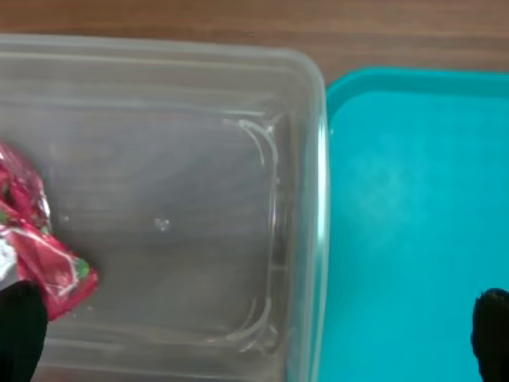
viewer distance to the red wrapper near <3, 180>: 0.277 m
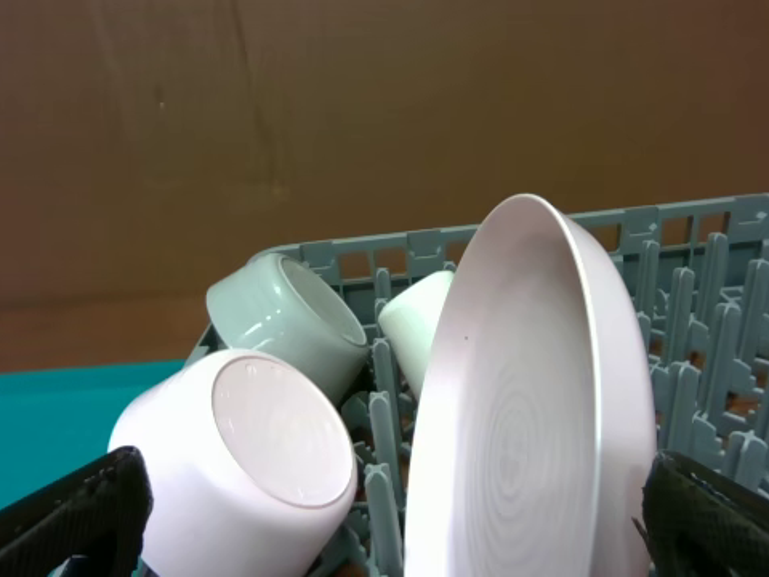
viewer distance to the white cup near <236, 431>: 0.215 m
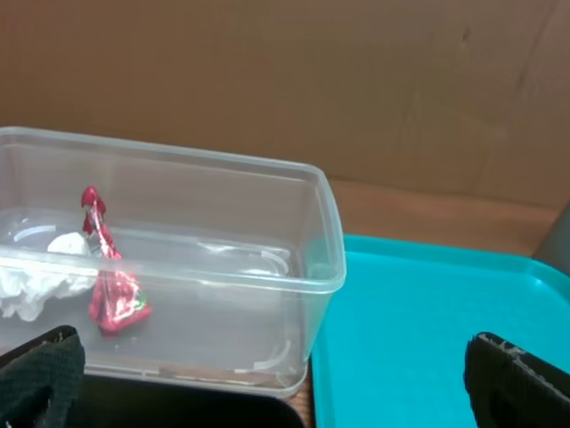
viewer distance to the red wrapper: 0.300 m
